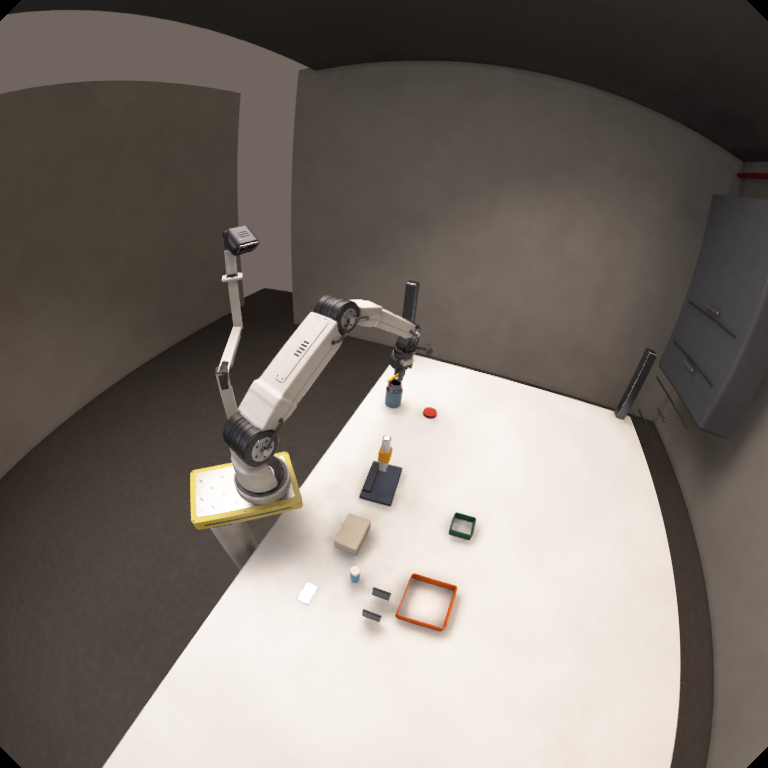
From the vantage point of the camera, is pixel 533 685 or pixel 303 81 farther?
pixel 303 81

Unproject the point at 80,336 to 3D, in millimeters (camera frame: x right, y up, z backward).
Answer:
(-2788, 436, -1957)

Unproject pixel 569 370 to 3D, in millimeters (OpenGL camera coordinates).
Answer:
(1844, 134, -2798)

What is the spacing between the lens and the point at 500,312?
9.155 feet

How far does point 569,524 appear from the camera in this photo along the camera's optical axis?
29.79 inches

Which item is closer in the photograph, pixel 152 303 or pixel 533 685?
pixel 533 685

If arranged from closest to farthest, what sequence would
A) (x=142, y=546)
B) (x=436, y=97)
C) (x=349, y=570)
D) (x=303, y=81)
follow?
(x=349, y=570), (x=142, y=546), (x=436, y=97), (x=303, y=81)

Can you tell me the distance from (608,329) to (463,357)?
150.4 centimetres

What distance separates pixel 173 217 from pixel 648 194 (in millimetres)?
4560

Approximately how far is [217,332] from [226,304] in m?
0.59

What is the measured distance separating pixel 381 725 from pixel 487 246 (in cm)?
299.3

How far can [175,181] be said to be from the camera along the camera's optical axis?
2.37 metres

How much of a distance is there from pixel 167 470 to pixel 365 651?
1.94 m

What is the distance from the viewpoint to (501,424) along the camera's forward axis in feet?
3.66

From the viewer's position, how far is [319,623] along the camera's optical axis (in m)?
0.53

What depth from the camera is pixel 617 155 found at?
63.96 inches

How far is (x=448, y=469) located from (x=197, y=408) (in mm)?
2237

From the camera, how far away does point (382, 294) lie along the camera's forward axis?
313.5cm

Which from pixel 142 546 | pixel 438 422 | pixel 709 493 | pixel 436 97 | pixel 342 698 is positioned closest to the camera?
pixel 342 698

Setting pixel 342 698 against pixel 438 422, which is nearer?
pixel 342 698

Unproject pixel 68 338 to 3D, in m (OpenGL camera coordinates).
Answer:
(-2.829, 0.408, -1.832)

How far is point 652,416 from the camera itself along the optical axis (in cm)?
261.7

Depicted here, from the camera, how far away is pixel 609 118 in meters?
1.47
